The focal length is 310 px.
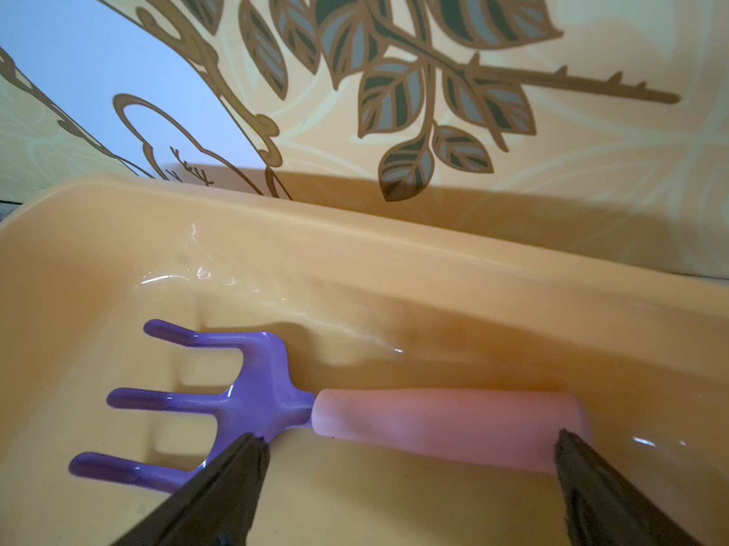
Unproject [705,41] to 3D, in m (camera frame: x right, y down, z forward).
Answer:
(0.103, -0.066, 0.081)

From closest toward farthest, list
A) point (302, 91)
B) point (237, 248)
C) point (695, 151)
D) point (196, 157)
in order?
point (695, 151) → point (302, 91) → point (237, 248) → point (196, 157)

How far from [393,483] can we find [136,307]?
205mm

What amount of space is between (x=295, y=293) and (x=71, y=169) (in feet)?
0.781

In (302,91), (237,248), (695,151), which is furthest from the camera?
(237,248)

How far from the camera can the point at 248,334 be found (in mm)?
177

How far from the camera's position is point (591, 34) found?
0.094 m

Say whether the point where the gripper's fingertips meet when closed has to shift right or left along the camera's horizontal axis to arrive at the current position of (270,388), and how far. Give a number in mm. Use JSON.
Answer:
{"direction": "left", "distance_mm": 56}

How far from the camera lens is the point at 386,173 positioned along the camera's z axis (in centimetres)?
16.9

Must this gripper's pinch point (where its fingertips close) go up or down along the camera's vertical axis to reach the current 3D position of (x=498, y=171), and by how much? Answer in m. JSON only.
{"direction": "up", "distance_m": 0.098}

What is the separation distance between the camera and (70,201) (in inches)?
7.77

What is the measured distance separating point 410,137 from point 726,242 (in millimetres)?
152

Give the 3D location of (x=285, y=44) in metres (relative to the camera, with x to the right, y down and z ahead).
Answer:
(-0.032, -0.090, 0.135)

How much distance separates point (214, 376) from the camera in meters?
0.177

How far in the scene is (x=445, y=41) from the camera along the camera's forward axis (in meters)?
0.112

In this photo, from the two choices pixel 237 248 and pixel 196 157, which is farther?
pixel 196 157

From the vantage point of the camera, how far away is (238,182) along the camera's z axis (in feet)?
0.700

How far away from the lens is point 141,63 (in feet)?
0.555

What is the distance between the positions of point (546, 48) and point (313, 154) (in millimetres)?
120

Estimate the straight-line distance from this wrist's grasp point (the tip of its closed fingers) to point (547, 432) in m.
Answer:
0.047

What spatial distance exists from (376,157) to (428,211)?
0.138ft

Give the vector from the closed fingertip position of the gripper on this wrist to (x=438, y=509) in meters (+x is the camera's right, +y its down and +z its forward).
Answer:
(0.015, 0.030, 0.015)

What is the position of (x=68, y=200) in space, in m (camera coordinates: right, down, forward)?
(-0.166, -0.039, 0.197)

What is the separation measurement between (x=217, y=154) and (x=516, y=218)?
18.3 cm

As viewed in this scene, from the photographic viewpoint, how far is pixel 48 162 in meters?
0.283

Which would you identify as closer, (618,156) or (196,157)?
(618,156)
